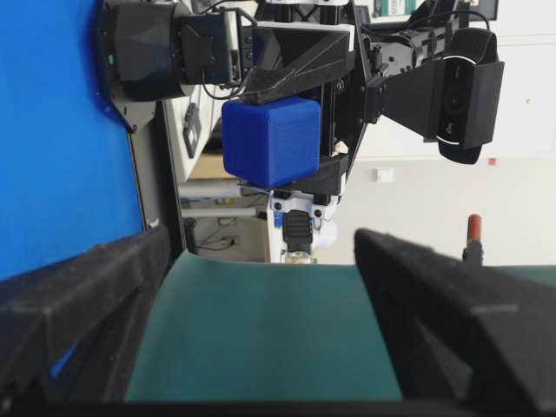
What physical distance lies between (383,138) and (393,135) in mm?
54

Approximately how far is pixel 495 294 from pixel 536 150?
3.294 metres

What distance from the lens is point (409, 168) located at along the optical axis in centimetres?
318.8

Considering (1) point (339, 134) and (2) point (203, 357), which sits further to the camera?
(2) point (203, 357)

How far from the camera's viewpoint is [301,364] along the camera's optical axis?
0.725 m

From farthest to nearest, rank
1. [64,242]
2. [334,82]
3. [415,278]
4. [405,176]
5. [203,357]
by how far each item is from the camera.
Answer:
1. [405,176]
2. [203,357]
3. [64,242]
4. [334,82]
5. [415,278]

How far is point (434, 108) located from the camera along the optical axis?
38.3 centimetres

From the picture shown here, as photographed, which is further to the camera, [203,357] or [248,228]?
[248,228]

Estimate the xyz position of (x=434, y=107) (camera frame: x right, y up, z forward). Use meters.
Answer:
(0.109, 0.074, 0.383)

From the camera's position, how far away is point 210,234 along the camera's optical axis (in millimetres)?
3122

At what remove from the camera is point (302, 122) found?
0.291 metres

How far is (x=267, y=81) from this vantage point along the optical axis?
0.292 m

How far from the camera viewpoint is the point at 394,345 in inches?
5.03

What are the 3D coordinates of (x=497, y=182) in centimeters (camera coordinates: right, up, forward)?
(124.1, 18.8, 313.4)

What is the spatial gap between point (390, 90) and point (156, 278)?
0.947 feet

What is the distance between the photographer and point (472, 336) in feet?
0.284

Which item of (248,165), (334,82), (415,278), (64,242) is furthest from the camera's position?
(64,242)

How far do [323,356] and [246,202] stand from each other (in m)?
2.046

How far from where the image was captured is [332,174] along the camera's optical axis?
0.353 m

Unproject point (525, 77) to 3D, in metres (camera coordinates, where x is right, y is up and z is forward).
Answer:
(1.338, 0.736, 3.000)

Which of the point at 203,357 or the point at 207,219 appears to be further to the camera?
the point at 207,219

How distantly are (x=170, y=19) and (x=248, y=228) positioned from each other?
2419 millimetres

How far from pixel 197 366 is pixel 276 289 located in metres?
0.213
